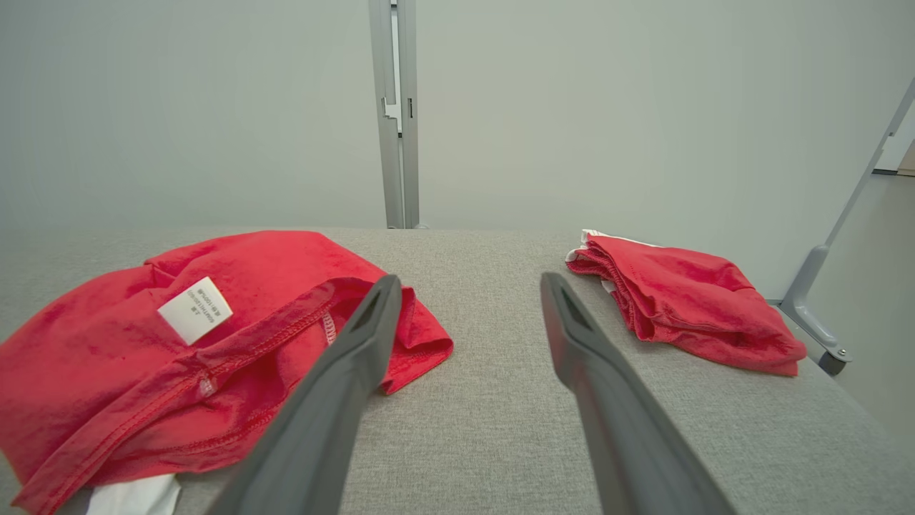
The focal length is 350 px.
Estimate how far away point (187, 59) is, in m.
0.634
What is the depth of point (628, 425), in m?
0.063
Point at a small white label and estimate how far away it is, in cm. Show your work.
Location: (195, 312)
Opposite edges: (172, 328), (220, 293)
Apparent size = √((220 − 172)² + (328 − 293)²) = 59 px
Physical size ≈ 3.2 cm
Distance from the camera = focal length × physical size / apparent size = 350 × 3.2 / 59 = 19.0 cm
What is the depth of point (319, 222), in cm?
78.4
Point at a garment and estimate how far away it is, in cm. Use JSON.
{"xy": [131, 405], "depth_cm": 17.3}
